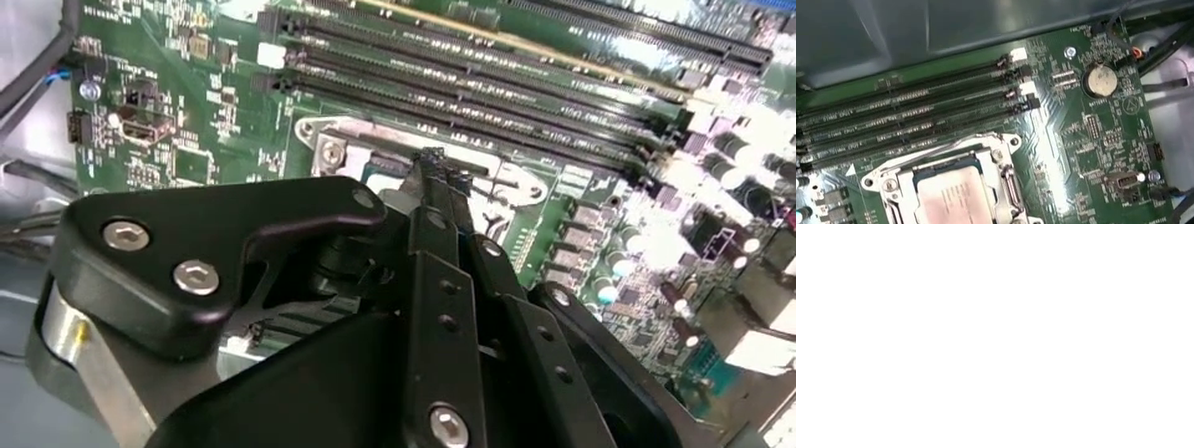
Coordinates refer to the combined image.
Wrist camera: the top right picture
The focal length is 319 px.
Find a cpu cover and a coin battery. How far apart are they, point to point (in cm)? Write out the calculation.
Cpu cover: at (1010, 190), depth ≈ 19.7 cm
Coin battery: at (1100, 81), depth ≈ 20.3 cm
Difference across the image ≈ 9.1 cm
Depth difference = 20.3 − 19.7 = 0.6 cm
Straight-line distance = √(difference across the image² + depth difference²) = √(9.1² + 0.6²) = 9.1 cm
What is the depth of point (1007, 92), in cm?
19.8
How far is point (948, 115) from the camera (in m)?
0.20
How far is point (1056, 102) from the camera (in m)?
0.21
